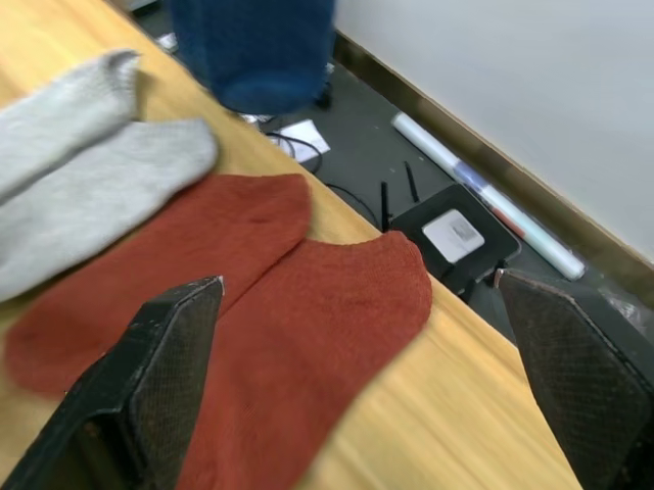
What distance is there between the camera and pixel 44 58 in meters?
0.315

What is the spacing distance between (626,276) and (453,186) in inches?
17.16

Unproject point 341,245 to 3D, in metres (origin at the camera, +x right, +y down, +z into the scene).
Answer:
(0.008, 0.002, 0.227)

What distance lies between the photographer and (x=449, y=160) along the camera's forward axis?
1045 mm

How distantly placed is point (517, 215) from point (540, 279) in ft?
3.254

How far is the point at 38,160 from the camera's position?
0.254m

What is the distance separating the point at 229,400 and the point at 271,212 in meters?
0.104

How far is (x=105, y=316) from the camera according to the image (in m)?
0.204

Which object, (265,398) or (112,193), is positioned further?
(112,193)

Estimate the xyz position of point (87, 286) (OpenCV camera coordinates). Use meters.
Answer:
(-0.129, 0.024, 0.212)

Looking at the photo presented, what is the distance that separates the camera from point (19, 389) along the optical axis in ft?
0.645

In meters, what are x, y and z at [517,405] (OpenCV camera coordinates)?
(0.092, 0.080, 0.192)

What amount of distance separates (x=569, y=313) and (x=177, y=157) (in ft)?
0.777

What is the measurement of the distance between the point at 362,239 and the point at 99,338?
14.9 cm

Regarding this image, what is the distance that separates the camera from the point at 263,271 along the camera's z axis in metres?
0.219

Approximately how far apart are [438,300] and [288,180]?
11.3cm

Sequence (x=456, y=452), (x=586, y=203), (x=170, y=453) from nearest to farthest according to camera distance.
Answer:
(x=170, y=453), (x=456, y=452), (x=586, y=203)

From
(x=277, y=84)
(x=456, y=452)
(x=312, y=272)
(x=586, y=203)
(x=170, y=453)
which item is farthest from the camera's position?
(x=586, y=203)

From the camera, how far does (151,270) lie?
8.69 inches

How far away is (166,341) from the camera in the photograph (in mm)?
69

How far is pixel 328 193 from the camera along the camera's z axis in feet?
0.824

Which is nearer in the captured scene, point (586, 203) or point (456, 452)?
point (456, 452)

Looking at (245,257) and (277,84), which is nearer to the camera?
(245,257)
